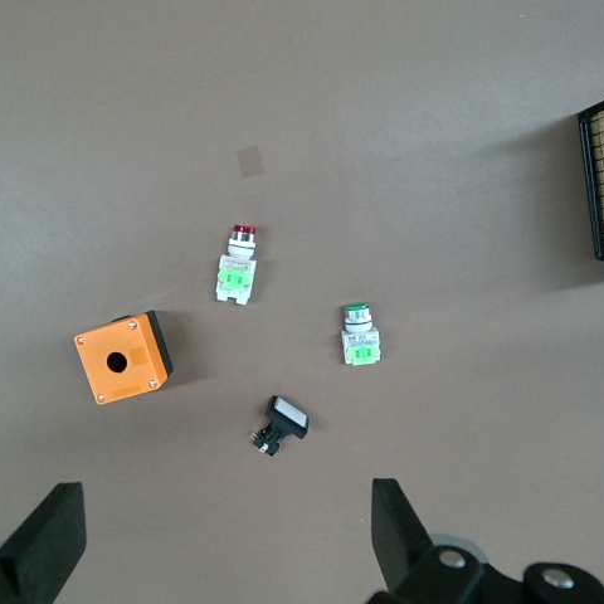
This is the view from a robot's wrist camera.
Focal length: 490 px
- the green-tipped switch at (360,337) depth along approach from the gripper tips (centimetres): 35.5
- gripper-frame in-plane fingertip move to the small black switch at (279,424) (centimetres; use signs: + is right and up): [+2.9, -9.7]
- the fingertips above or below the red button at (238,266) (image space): below
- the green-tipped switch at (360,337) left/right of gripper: right
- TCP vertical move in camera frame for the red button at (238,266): up
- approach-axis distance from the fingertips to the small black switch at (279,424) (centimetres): 36.0
